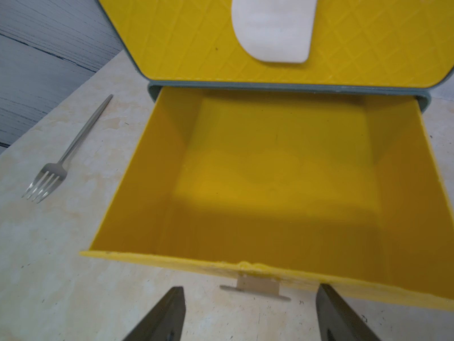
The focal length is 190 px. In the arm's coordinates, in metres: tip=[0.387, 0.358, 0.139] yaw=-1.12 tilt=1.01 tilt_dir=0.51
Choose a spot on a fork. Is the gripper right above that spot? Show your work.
Fork: at (52, 174)
Going straight down, the gripper lands at: (264, 297)
Error right in the picture ~ -0.318 m
Error up in the picture ~ 0.148 m
Picture right, in the arm's axes = (cos(yaw), sin(yaw)) = (cos(-1.12), sin(-1.12)) = (0.436, -0.900)
Picture up, in the arm's axes = (-sin(yaw), cos(yaw)) = (0.900, 0.436)
Move = error right * picture right + error up * picture up = -0.318 * (0.436, -0.900) + 0.148 * (0.900, 0.436) = (-0.005, 0.351) m
Target = tip + move = (0.387, 0.358) + (-0.005, 0.351) = (0.382, 0.709) m
Length of the move = sqrt((-0.005)**2 + 0.351**2) = 0.351 m
Lined up (within 0.02 m)? 0.351 >= 0.02, so no
